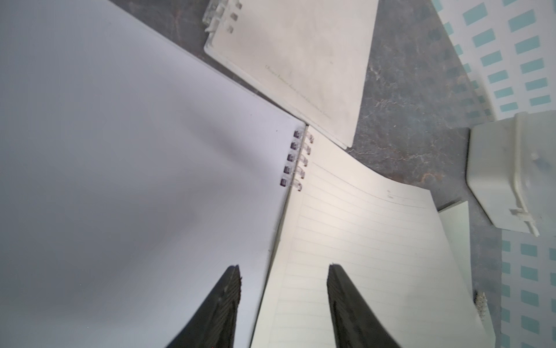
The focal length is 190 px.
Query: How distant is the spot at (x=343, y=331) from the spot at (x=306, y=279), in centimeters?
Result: Somewhere around 8.8 centimetres.
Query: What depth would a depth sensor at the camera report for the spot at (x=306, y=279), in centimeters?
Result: Approximately 16.1 centimetres.
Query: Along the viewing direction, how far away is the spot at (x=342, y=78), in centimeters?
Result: 19.6 centimetres from the camera.
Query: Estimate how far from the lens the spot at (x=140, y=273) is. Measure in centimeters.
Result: I'd estimate 10.3 centimetres.
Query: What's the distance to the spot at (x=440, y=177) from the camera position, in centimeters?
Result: It's 32.8 centimetres away.
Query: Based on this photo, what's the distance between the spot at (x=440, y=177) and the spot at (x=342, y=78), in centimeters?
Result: Around 26.4 centimetres, point to point.
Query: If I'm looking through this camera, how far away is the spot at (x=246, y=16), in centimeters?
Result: The spot at (x=246, y=16) sits about 14.3 centimetres away.
